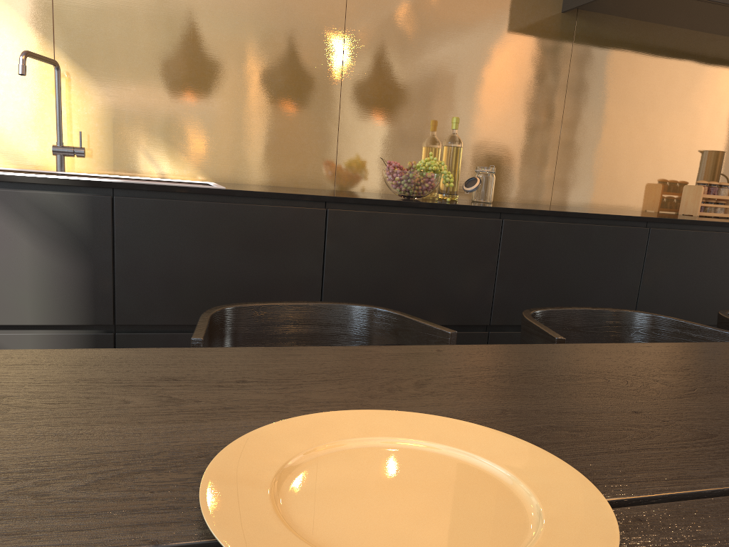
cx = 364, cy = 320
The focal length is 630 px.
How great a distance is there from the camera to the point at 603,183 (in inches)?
121

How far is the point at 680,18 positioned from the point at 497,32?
86 centimetres

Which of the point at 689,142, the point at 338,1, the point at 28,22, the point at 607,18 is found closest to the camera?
the point at 28,22

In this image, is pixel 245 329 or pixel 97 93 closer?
pixel 245 329

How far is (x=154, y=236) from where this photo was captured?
72.9 inches

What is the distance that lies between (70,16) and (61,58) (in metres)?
0.15

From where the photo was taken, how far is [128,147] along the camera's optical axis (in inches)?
94.9

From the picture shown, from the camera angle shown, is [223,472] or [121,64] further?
[121,64]

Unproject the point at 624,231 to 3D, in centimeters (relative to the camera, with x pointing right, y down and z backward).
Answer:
(97, -33, -234)

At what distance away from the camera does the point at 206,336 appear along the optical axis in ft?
3.67

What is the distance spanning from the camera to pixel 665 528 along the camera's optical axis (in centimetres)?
55

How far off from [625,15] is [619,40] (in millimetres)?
105

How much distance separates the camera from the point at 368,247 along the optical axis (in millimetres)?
2056

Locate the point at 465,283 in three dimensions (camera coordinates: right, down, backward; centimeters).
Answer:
(35, -13, -219)

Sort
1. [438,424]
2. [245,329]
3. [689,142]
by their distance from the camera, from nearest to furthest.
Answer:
[438,424]
[245,329]
[689,142]

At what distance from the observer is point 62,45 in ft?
7.44

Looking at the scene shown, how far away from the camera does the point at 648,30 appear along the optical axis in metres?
2.96

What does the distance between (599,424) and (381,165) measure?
211 cm

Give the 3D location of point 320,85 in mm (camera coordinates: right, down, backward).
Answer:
(-182, -959, -2569)

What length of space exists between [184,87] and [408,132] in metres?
0.94

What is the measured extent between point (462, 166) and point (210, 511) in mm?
2556

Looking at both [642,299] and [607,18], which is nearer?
[642,299]

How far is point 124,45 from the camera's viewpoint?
233cm
